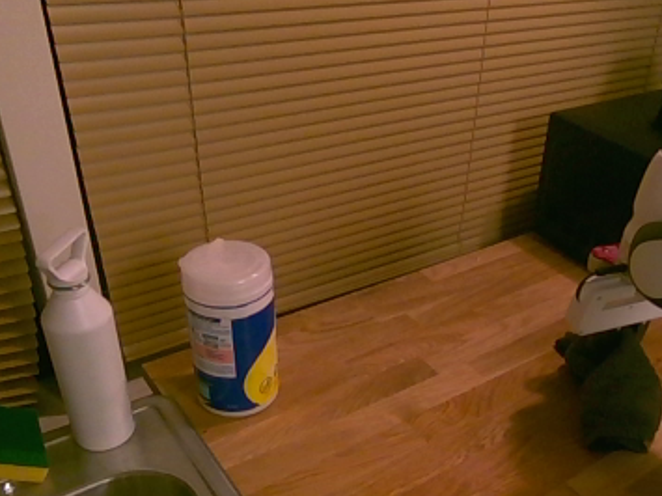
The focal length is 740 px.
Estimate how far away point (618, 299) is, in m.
0.943
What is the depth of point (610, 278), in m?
0.934
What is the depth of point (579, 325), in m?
0.948
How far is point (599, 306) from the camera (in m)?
0.936
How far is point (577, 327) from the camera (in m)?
0.952
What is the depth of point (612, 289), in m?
0.928
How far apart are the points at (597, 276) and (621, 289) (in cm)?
4.1
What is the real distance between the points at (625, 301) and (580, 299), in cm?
6.5
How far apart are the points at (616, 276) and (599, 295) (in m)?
0.036
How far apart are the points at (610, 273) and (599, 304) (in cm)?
4.2
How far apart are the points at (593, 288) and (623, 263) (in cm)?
4.9
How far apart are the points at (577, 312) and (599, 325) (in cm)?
3.8
